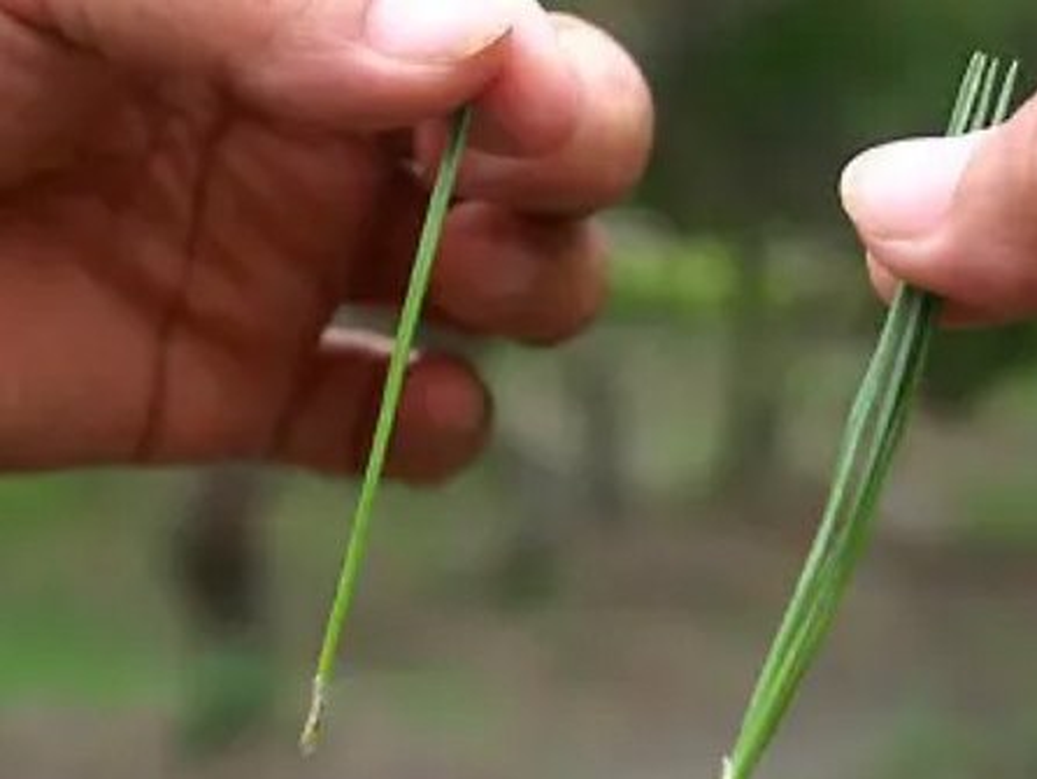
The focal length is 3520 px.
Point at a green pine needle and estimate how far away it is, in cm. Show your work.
Pixel: (384, 426)
Opposite edges: (305, 752), (463, 110)
Apparent span = √((463 - 305)² + (752 - 110)²) = 661 px
True span ≈ 6.8 cm
Depth = focal length · true span / apparent span = 3520 · 6.8 / 661 = 36.2 cm
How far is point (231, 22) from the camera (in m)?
0.41
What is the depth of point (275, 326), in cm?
50.0
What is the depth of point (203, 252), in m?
0.49
